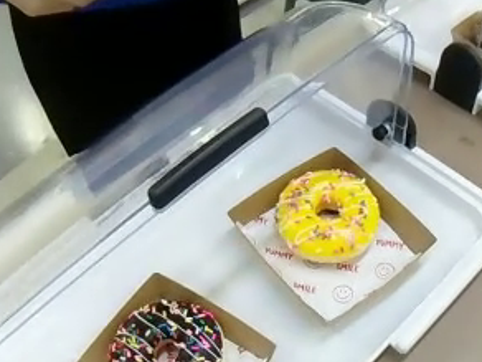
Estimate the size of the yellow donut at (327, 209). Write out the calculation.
True span ≈ 9.0 cm
Edge pixels: (278, 216), (378, 216)
Apparent span = 378 − 278 = 100 px
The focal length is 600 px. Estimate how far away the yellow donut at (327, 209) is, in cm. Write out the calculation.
Distance from the camera = focal length × true span ÷ apparent span = 600 × 9.0 ÷ 100 = 54.0 cm
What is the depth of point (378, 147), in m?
0.592
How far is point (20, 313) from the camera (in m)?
0.326
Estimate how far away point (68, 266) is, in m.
0.340
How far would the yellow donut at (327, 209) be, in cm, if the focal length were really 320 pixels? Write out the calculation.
Distance from the camera = focal length × true span ÷ apparent span = 320 × 9.0 ÷ 100 = 28.8 cm
